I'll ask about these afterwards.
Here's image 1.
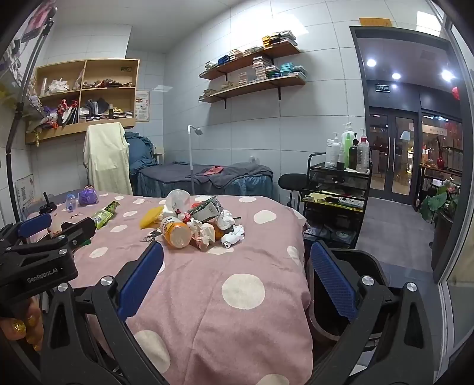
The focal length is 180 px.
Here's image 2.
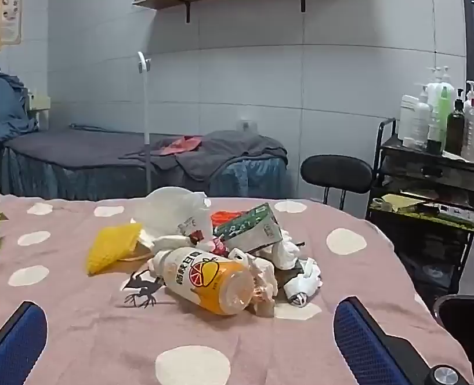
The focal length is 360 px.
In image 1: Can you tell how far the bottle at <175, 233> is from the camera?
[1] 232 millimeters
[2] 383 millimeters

[2] 383 millimeters

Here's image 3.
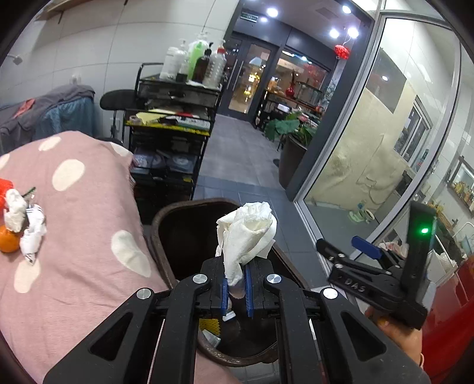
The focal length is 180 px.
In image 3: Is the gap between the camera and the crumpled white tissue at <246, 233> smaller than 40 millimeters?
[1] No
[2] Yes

[1] No

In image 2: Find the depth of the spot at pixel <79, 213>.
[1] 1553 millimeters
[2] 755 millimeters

[2] 755 millimeters

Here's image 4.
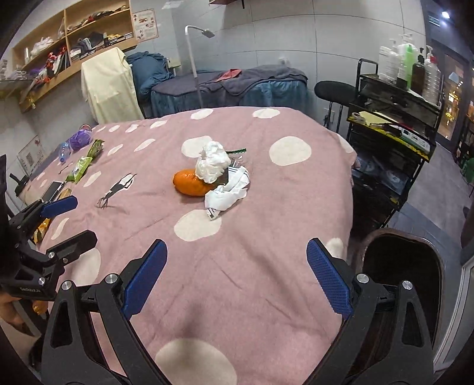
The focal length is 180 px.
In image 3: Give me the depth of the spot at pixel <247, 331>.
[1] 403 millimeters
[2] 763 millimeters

[1] 403 millimeters

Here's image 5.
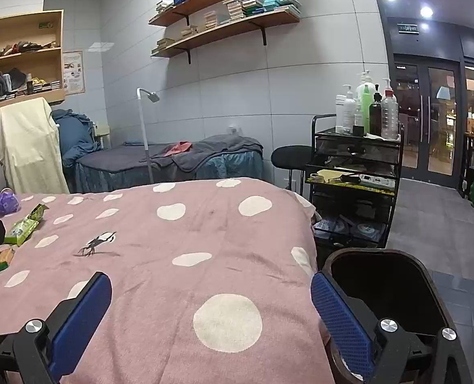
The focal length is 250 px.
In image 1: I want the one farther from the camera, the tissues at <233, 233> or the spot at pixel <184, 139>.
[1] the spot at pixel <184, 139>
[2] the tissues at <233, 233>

[1] the spot at pixel <184, 139>

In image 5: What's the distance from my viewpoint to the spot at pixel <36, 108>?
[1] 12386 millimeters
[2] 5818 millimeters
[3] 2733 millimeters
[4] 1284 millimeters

[4] 1284 millimeters

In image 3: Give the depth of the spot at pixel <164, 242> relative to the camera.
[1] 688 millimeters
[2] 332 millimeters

[2] 332 millimeters

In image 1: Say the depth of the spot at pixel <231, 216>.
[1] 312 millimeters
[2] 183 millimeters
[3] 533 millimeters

[3] 533 millimeters

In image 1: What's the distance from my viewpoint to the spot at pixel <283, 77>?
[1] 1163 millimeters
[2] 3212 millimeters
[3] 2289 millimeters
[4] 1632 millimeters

[1] 1163 millimeters

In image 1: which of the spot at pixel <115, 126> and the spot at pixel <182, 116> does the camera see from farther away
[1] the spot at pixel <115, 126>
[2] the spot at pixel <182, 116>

[2] the spot at pixel <182, 116>

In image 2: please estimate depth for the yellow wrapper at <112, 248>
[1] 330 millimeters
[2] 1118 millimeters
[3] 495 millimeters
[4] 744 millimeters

[3] 495 millimeters

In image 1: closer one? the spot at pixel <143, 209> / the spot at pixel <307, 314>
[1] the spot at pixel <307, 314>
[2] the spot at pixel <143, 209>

[1] the spot at pixel <307, 314>

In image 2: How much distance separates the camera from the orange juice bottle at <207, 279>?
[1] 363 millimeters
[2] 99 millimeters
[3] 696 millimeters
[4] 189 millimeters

[1] 363 millimeters

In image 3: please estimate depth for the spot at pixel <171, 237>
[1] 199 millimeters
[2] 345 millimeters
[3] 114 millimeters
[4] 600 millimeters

[2] 345 millimeters

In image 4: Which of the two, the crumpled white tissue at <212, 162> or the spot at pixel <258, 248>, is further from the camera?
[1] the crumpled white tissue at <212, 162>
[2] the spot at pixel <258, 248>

[1] the crumpled white tissue at <212, 162>

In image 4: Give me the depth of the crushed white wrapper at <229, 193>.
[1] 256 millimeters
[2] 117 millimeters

[1] 256 millimeters

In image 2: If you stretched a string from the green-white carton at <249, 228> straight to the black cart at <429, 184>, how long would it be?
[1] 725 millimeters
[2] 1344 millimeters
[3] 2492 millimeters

[1] 725 millimeters

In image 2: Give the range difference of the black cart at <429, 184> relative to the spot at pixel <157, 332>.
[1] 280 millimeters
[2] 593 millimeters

[2] 593 millimeters

